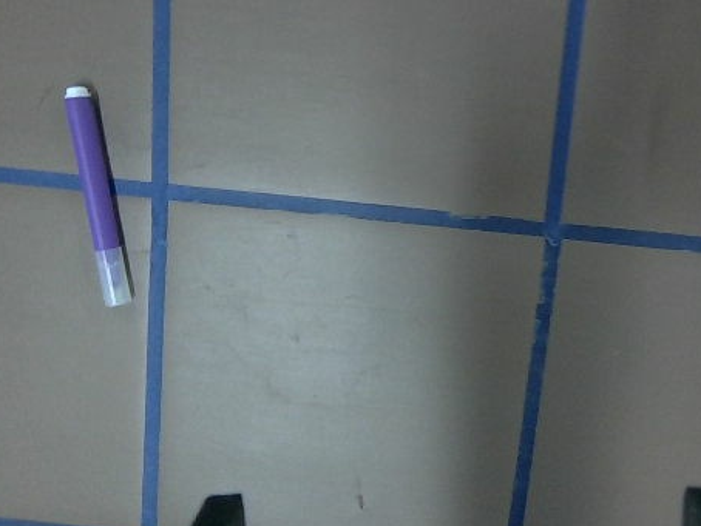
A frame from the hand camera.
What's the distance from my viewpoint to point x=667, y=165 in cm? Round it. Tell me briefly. 42 centimetres.
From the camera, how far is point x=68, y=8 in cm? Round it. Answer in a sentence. It's 43 centimetres away.
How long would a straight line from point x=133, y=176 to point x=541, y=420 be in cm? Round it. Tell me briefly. Close to 30 centimetres.
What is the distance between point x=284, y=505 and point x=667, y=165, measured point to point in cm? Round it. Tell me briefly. ~33 centimetres
